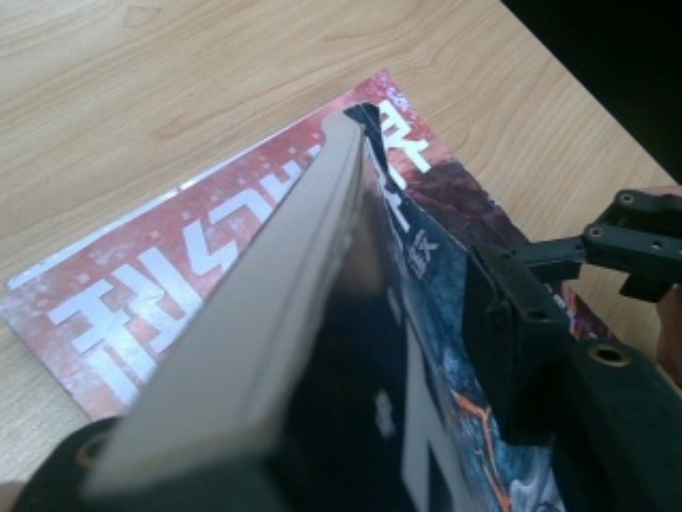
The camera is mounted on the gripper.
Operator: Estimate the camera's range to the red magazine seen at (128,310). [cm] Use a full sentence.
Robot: The red magazine seen at (128,310) is at a depth of 15.6 cm.
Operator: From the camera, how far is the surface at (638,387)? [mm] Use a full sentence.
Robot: Seen from the camera, the surface at (638,387) lies at a depth of 59 mm.
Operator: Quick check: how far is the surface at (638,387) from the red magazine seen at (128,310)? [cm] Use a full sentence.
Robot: Measured in 3D, the distance from the surface at (638,387) to the red magazine seen at (128,310) is 14.6 cm.
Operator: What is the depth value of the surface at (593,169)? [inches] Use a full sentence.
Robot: Seen from the camera, the surface at (593,169) lies at a depth of 12.1 in.
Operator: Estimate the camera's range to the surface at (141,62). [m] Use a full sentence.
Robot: From the lens, the surface at (141,62) is about 0.218 m away.
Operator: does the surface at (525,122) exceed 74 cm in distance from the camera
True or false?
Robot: false
